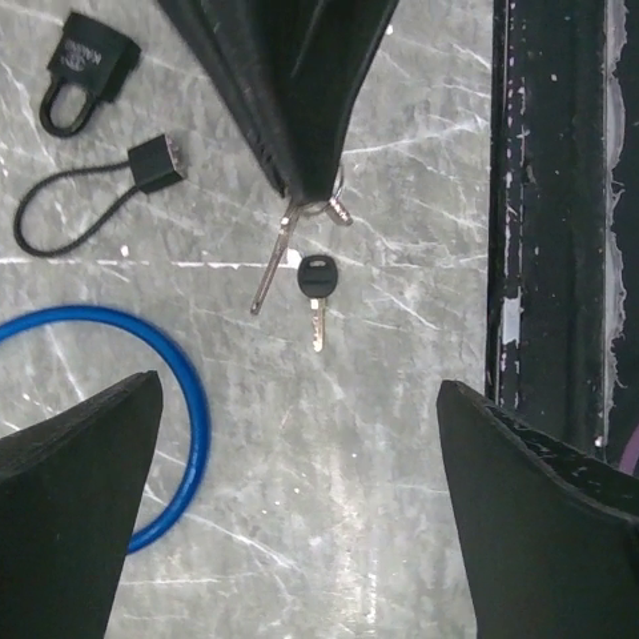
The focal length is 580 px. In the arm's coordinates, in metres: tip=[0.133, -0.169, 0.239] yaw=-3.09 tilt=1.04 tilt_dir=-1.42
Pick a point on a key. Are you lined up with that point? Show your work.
Key: pixel (317, 273)
Spot straight below the gripper: (372, 401)
Error right in the picture ~ -0.037 m
Error up in the picture ~ 0.084 m
Picture right, in the arm's axes = (cos(yaw), sin(yaw)) = (cos(-3.09), sin(-3.09)) = (-0.999, -0.052)
Picture up, in the arm's axes = (-sin(yaw), cos(yaw)) = (0.052, -0.999)
Move = error right * picture right + error up * picture up = -0.037 * (-0.999, -0.052) + 0.084 * (0.052, -0.999) = (0.041, -0.082) m
New position = tip + move = (0.133, -0.169) + (0.041, -0.082) = (0.174, -0.251) m
Distance to move = sqrt(0.041**2 + (-0.082)**2) = 0.092 m
Lined up (within 0.02 m)? 0.092 >= 0.02, so no
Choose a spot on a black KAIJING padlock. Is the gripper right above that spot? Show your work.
Black KAIJING padlock: pixel (93, 60)
Spot straight below the gripper: (372, 401)
Error right in the picture ~ -0.198 m
Error up in the picture ~ 0.241 m
Picture right, in the arm's axes = (cos(yaw), sin(yaw)) = (cos(-3.09), sin(-3.09)) = (-0.999, -0.052)
Picture up, in the arm's axes = (-sin(yaw), cos(yaw)) = (0.052, -0.999)
Move = error right * picture right + error up * picture up = -0.198 * (-0.999, -0.052) + 0.241 * (0.052, -0.999) = (0.210, -0.230) m
New position = tip + move = (0.133, -0.169) + (0.210, -0.230) = (0.343, -0.399) m
Distance to move = sqrt(0.210**2 + (-0.230)**2) = 0.311 m
Lined up (within 0.02 m)? 0.311 >= 0.02, so no
